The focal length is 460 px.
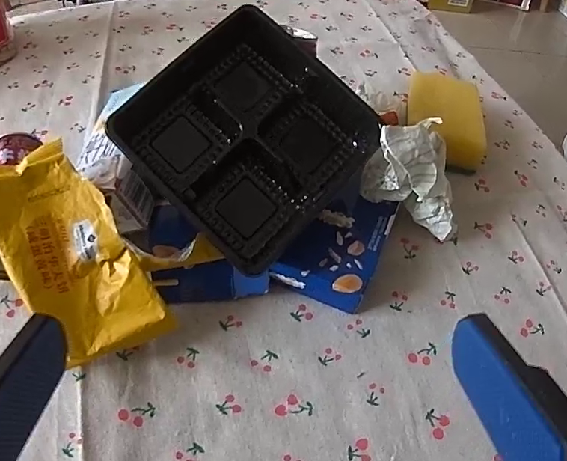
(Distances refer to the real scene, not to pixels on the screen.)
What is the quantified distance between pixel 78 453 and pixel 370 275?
18.0cm

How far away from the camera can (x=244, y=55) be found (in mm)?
260

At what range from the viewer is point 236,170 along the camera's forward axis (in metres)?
0.25

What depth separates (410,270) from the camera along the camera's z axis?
11.16 inches

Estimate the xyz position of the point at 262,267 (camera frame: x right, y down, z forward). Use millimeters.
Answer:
(-10, 18, 228)

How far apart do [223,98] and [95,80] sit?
183 millimetres

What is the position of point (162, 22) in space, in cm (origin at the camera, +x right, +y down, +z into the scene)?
(-12.7, -22.0, 44.0)

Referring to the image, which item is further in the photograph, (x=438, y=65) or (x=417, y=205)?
(x=438, y=65)

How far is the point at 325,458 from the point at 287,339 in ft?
0.23

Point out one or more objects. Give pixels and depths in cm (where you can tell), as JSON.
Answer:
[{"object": "blue box", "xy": [330, 254], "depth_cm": 25.8}, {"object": "yellow bag", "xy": [68, 251], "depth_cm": 22.3}, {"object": "yellow sponge", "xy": [446, 120]}, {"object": "black compartment tray", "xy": [244, 138], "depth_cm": 24.3}]

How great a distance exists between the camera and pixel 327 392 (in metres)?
0.23

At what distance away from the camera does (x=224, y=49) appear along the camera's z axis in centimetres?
25.3

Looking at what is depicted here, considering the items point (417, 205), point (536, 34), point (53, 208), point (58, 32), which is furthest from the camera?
point (536, 34)

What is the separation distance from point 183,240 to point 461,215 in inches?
7.62

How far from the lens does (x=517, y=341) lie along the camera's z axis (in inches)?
10.03

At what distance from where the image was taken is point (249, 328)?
0.25 m

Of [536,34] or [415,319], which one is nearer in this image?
[415,319]

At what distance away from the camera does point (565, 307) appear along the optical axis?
0.27 meters
